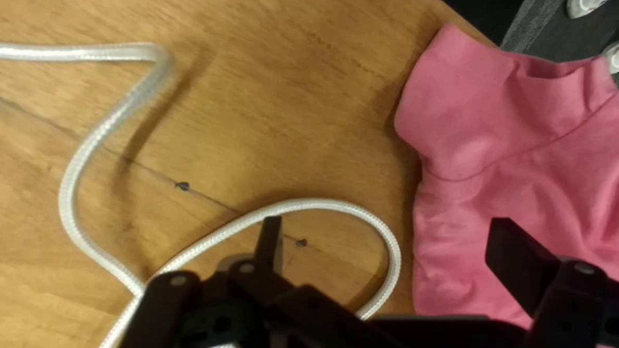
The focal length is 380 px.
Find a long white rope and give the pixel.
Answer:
(312,204)

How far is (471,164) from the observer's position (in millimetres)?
193

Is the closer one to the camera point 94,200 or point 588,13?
point 94,200

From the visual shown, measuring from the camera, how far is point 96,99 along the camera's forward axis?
0.17 m

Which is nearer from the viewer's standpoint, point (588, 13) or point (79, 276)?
point (79, 276)

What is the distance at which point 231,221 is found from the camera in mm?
193

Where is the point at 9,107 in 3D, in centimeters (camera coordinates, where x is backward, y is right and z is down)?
(-16.2, -12.5, -2.8)

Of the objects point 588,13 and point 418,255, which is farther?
point 588,13

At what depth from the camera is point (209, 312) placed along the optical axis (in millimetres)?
109

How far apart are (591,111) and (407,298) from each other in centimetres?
13.7

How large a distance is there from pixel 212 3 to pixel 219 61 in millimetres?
24

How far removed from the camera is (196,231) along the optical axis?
19.2 centimetres

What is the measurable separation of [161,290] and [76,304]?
0.12m

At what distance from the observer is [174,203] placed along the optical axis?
0.19m

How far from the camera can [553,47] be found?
1187mm

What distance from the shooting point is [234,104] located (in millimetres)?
181

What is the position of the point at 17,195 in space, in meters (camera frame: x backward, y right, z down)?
(-0.170, -0.129, 0.009)

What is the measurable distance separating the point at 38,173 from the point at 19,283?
54 millimetres
